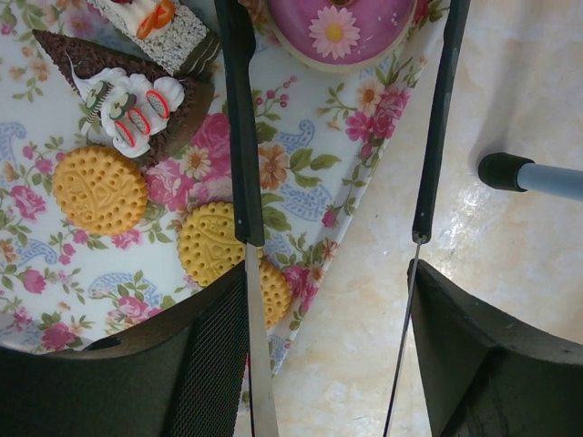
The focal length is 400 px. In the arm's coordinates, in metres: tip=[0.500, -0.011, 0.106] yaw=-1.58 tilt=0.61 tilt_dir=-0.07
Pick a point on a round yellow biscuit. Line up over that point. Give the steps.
Round yellow biscuit: at (99, 182)
Spot straight below the gripper: (327, 218)
Error right in the picture ≈ -0.119 m
Error up in the picture ≈ 0.022 m
Picture right, in the arm's axes = (cos(yaw), sin(yaw)) = (cos(-1.58), sin(-1.58)) = (-0.009, -1.000)
Picture up, in the arm's axes = (-sin(yaw), cos(yaw)) = (1.000, -0.009)
Move = error right * picture right + error up * picture up = -0.119 * (-0.009, -1.000) + 0.022 * (1.000, -0.009) = (0.023, 0.119) m
Target = tip + move = (0.500, -0.011) + (0.023, 0.119) = (0.523, 0.108) m
Length of the move = sqrt(0.023^2 + 0.119^2) = 0.121 m
Already lined up (within 0.02 m)? 0.121 >= 0.02, so no
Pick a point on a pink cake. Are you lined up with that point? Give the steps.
Pink cake: at (338, 34)
Spot straight below the gripper: (327, 218)
Error right in the picture ≈ 0.003 m
Error up in the picture ≈ 0.088 m
Picture right, in the arm's axes = (cos(yaw), sin(yaw)) = (cos(-1.58), sin(-1.58)) = (-0.009, -1.000)
Picture up, in the arm's axes = (-sin(yaw), cos(yaw)) = (1.000, -0.009)
Move = error right * picture right + error up * picture up = 0.003 * (-0.009, -1.000) + 0.088 * (1.000, -0.009) = (0.088, -0.004) m
Target = tip + move = (0.500, -0.011) + (0.088, -0.004) = (0.588, -0.015) m
Length of the move = sqrt(0.088^2 + (-0.004)^2) = 0.088 m
Lined up (within 0.02 m)? 0.088 >= 0.02, so no
